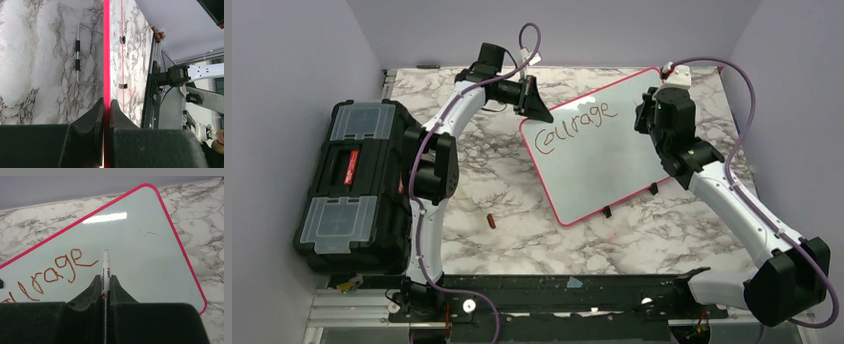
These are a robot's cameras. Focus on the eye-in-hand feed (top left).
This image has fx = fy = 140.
Input: I want to know how far point [93, 101] is from the camera. [millimeters]
Output: Approximately 351 mm.
Input: I want to know how far point [63, 114] is from the camera. [millimeters]
Output: Approximately 285 mm.
Input: I want to know how far point [33, 116] is from the camera. [millimeters]
Output: Approximately 239 mm.
Input: I want to know how far point [134, 112] is from the camera. [millimeters]
Output: Approximately 493 mm.
Input: I want to know how far point [158, 14] is from the camera. [millimeters]
Output: Approximately 679 mm.
Input: I want to know how far point [167, 113] is from the camera. [millimeters]
Output: Approximately 740 mm.
Input: Taking depth into account, what's the distance between point [63, 114] and point [134, 112] (millimeters)?
Output: That's roughly 279 mm.
Input: What's the distance to point [60, 79] from the camera position (millimeters)?
Output: I'd estimate 289 mm.
